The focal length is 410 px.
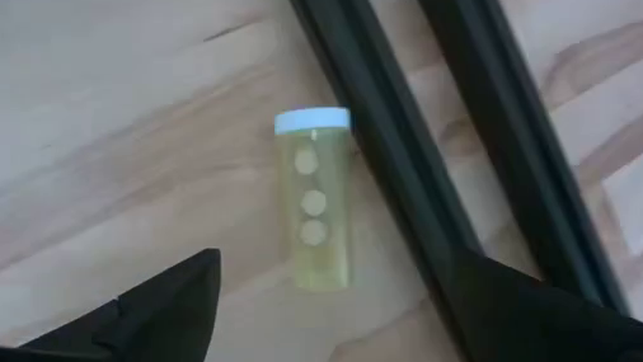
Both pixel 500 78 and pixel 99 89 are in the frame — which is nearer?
pixel 99 89

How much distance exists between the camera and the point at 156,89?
149 mm

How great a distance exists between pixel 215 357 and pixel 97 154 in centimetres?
8.5

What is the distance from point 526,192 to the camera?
0.18 metres

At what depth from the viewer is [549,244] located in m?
0.18

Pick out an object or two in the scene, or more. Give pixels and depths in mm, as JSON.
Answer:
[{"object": "yellowish bottle", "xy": [315, 200], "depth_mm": 164}, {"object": "frame rail", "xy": [378, 153], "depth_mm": 164}]

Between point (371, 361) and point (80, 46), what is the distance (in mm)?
162

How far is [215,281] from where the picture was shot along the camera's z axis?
9.9 cm

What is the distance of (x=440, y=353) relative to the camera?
0.578ft

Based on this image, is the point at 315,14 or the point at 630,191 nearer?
the point at 315,14

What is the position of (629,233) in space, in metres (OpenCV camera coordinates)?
(0.147, 0.025, 0.205)

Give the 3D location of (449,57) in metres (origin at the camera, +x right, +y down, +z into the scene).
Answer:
(0.053, -0.051, 0.176)

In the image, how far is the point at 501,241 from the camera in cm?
18.3

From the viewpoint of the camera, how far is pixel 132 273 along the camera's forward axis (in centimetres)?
14.2

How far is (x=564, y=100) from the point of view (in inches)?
7.61

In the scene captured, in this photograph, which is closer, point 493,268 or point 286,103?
point 493,268

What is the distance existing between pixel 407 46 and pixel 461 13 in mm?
25

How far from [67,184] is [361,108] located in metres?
0.11
